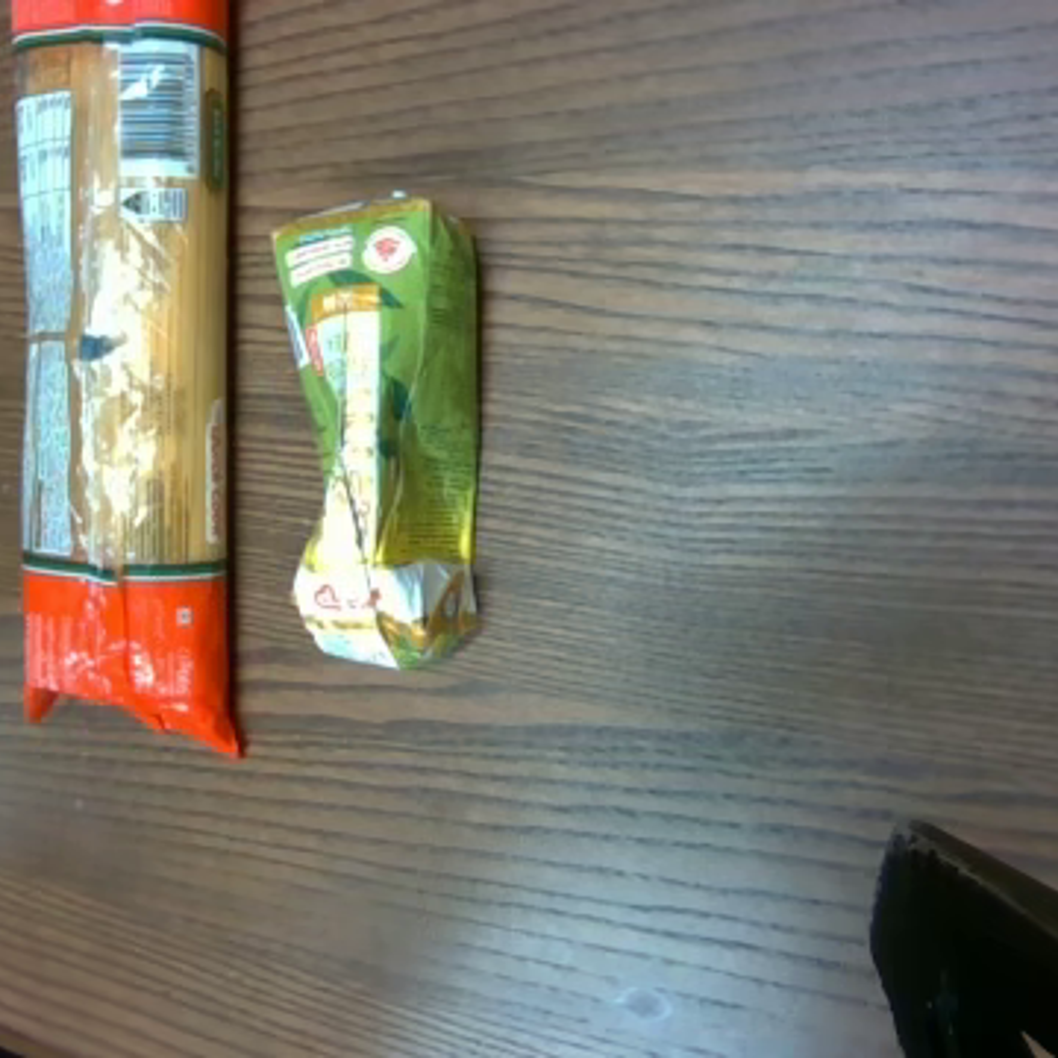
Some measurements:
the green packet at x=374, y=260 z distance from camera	27 centimeters
